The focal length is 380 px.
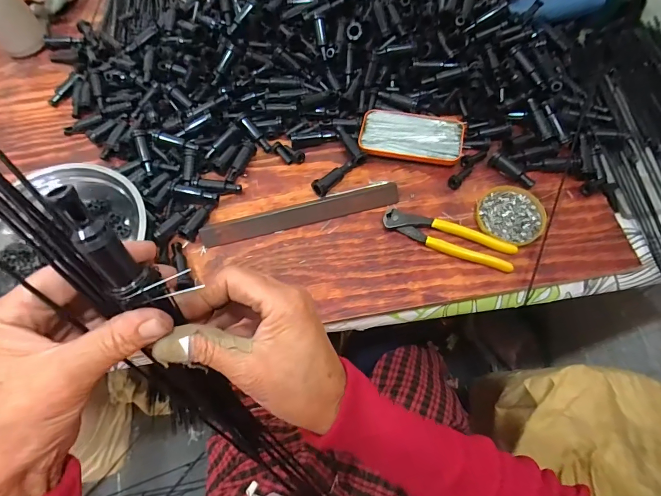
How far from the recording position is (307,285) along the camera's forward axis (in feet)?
1.555

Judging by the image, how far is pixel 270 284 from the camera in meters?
0.248

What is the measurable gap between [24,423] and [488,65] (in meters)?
0.650

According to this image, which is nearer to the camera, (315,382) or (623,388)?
(315,382)

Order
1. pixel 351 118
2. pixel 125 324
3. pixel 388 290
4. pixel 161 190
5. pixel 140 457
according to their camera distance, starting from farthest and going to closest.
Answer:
pixel 140 457
pixel 351 118
pixel 161 190
pixel 388 290
pixel 125 324

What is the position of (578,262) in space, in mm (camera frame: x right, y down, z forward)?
(307, 18, 473)

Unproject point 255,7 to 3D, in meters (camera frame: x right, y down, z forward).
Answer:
(-0.117, -0.374, 0.594)

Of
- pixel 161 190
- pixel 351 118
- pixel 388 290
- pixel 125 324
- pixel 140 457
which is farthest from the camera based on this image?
pixel 140 457

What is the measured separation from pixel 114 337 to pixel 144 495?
1100mm

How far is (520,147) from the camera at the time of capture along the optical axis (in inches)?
21.37

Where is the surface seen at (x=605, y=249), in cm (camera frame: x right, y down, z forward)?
(34.3, 0.2, 47.6)

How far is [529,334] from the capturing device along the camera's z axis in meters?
1.077

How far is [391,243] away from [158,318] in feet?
1.104

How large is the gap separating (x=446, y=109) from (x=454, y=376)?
863 millimetres

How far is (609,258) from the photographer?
474mm

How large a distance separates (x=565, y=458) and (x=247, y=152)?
73.1 centimetres

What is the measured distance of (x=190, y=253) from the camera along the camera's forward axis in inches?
19.82

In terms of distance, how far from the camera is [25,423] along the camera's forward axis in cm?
18.6

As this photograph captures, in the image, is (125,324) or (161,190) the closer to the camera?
(125,324)

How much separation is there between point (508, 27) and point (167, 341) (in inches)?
24.47

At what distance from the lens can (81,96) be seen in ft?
2.060

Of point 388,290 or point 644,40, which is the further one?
point 644,40

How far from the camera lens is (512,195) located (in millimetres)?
513
